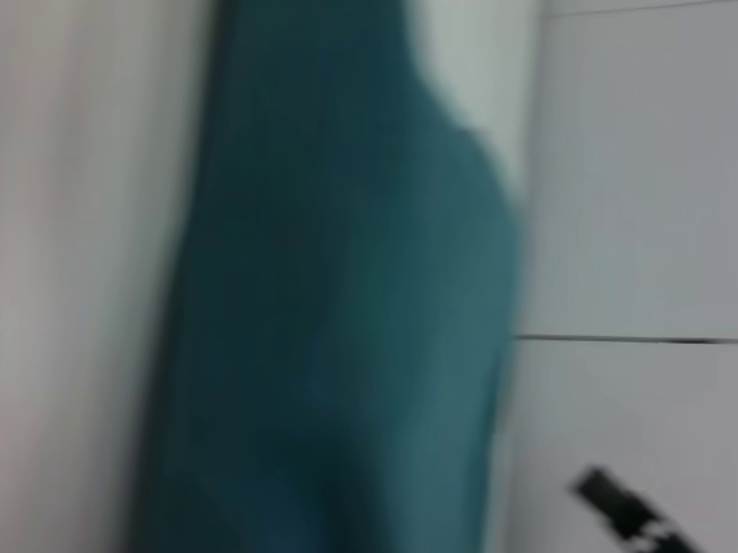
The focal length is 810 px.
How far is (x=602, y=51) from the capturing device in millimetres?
929

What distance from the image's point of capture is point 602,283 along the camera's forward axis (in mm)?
860

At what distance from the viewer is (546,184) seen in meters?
0.90

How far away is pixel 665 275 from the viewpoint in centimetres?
84.6

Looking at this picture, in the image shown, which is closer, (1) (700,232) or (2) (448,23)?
(2) (448,23)

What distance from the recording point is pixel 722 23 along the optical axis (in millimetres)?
899

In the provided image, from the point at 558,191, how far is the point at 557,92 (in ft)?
0.39

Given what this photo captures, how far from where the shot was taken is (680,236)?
0.85 m

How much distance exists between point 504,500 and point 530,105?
0.41 meters

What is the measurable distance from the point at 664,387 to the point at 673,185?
8.37 inches

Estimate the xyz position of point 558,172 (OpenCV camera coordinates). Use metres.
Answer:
(0.209, -0.114, 0.903)

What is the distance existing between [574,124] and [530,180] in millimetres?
82

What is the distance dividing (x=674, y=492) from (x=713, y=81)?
1.418ft

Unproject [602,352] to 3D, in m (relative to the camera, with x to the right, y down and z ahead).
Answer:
(0.240, 0.078, 0.843)

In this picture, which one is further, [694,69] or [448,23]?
[694,69]

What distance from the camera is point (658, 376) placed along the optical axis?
0.82 meters

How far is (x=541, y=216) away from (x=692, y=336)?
197 mm

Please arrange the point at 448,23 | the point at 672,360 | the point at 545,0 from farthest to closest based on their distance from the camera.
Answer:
the point at 545,0
the point at 672,360
the point at 448,23

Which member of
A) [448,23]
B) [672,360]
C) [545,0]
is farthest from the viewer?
[545,0]

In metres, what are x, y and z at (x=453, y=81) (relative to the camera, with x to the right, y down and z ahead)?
(0.046, -0.106, 0.444)

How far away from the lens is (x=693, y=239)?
2.782 ft

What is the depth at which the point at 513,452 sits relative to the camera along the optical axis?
836 mm
